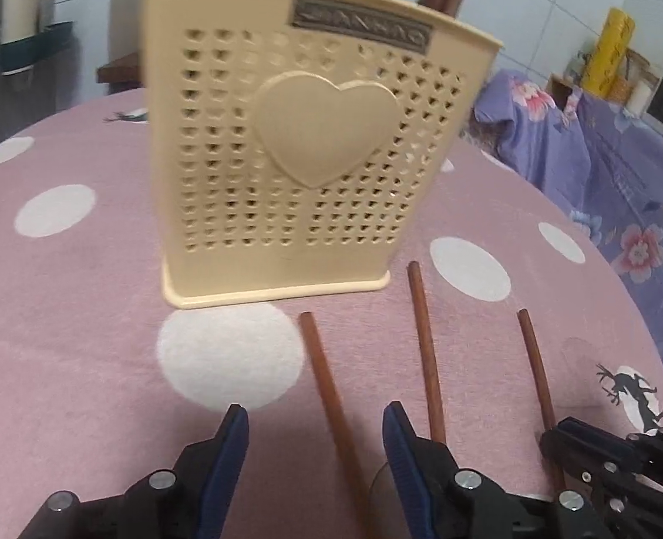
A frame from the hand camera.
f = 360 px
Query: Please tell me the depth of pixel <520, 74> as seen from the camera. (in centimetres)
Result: 72.1 cm
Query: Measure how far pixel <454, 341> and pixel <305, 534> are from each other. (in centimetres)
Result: 13.5 cm
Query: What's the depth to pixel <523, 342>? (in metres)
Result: 0.213 m
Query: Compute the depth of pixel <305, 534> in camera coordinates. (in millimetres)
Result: 107 mm
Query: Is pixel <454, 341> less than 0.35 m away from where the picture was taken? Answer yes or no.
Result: yes
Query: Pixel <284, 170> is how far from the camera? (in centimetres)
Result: 13.8 cm
